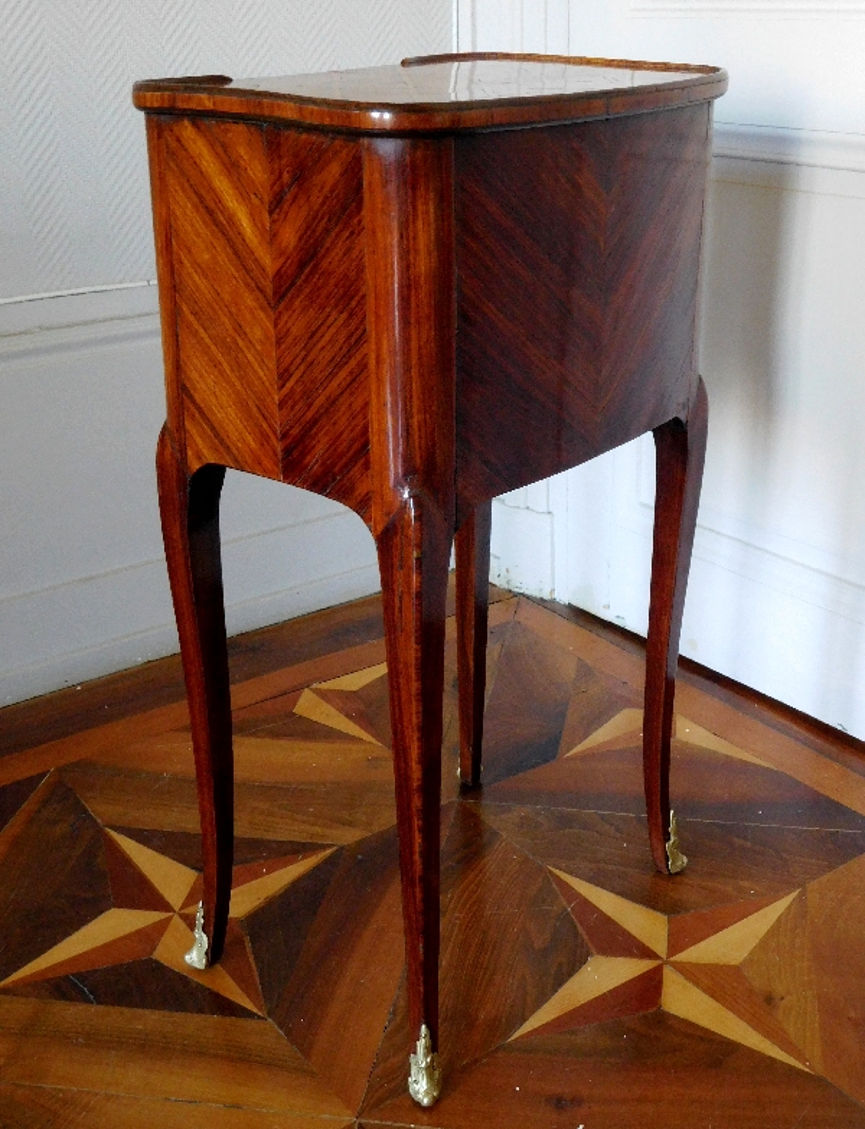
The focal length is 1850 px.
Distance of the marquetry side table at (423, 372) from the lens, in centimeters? 127.9 centimeters.
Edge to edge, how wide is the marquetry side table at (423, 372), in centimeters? 39.6 centimeters.
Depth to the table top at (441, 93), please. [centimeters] 136.2 centimeters.
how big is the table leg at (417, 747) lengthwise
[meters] 0.447 meters.
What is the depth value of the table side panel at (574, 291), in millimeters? 1367 millimeters.
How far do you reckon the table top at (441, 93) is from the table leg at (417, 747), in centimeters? 48.3 centimeters.
